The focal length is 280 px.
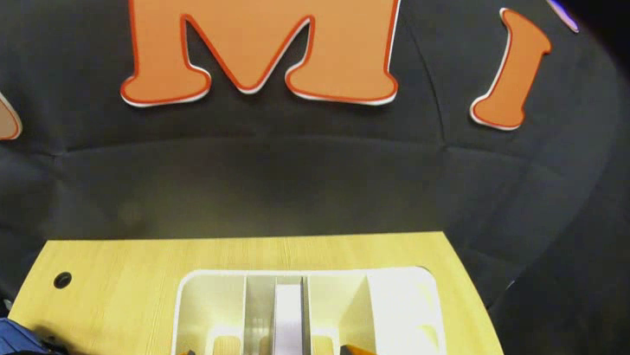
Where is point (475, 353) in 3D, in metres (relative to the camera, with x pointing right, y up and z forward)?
(0.356, -0.359, 0.388)

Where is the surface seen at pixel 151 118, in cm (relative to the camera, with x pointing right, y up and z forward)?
(-21.7, 10.5, 33.2)

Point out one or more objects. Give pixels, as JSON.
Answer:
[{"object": "bookshelf", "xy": [308, 298]}]

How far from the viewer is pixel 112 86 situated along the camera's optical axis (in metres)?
0.278

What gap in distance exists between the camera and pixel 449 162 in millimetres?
485

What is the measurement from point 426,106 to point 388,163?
134 mm

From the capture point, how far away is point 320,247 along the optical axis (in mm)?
600

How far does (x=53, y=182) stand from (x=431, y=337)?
69.4 cm

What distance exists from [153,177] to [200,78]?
0.215 m

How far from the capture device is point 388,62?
13.14 inches

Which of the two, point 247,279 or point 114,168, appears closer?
point 247,279

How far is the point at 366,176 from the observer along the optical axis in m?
0.494

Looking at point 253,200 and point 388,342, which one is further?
point 253,200

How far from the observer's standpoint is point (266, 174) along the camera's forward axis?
45.6 cm

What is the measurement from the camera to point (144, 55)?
0.264 m

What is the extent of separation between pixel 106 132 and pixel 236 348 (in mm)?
441

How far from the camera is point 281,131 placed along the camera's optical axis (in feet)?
1.299

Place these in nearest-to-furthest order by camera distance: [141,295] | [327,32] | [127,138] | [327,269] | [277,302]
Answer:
[277,302] → [327,32] → [127,138] → [141,295] → [327,269]
